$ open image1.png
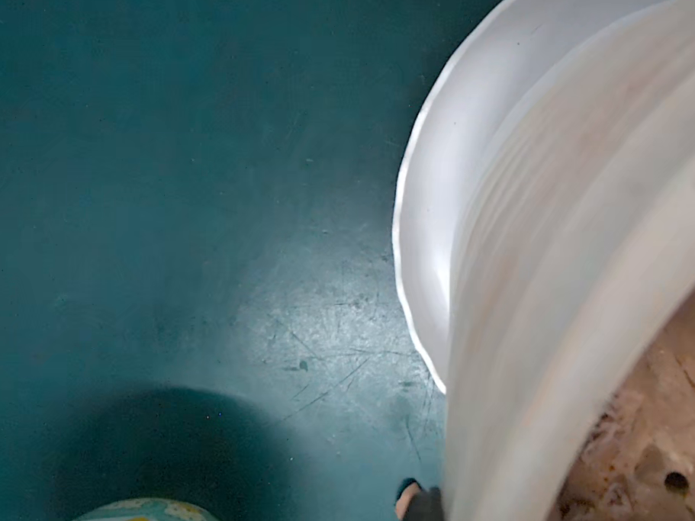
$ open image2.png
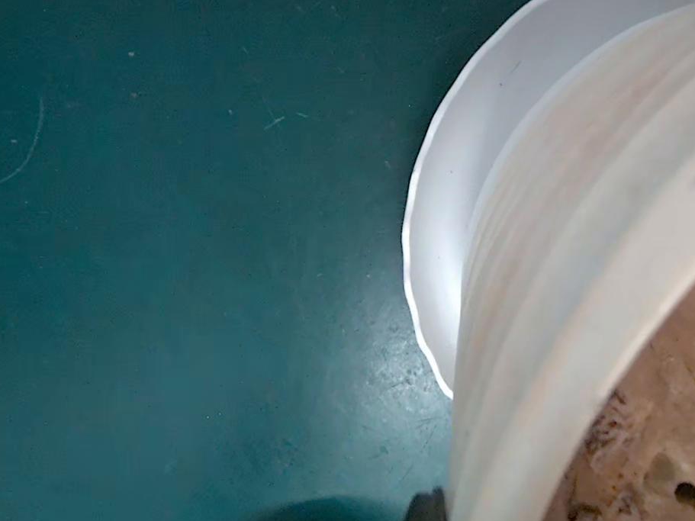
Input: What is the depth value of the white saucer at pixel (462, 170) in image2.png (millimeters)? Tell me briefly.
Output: Approximately 208 millimetres.
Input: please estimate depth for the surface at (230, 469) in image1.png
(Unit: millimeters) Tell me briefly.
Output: Approximately 283 millimetres.
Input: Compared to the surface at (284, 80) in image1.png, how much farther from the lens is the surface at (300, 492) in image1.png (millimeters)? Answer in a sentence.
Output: That's about 67 millimetres.
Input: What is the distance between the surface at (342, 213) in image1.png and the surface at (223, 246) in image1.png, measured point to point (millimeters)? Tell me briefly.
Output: ~54 millimetres
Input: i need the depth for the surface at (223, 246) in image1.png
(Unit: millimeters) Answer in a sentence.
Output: It's about 243 millimetres away.
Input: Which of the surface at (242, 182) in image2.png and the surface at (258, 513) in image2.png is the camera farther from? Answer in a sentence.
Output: That's the surface at (258, 513) in image2.png.
